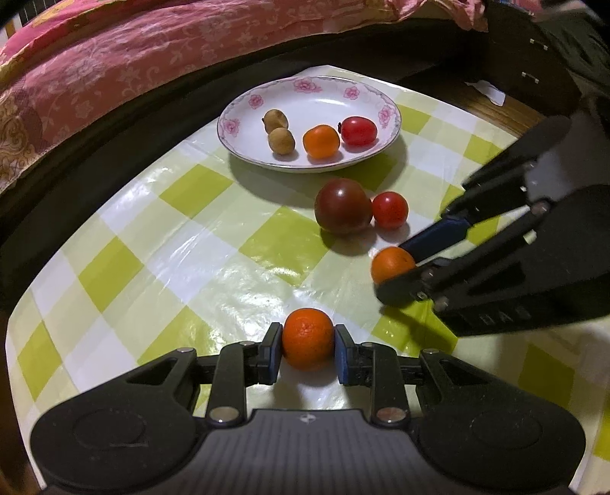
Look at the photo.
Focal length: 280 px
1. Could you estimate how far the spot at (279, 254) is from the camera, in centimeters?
20.6
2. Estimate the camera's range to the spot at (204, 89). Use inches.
10.9
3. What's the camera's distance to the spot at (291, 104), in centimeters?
29.9
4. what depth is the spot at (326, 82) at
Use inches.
11.6
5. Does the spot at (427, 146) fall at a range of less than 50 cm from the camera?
Yep.
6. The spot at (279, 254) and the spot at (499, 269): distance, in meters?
0.150
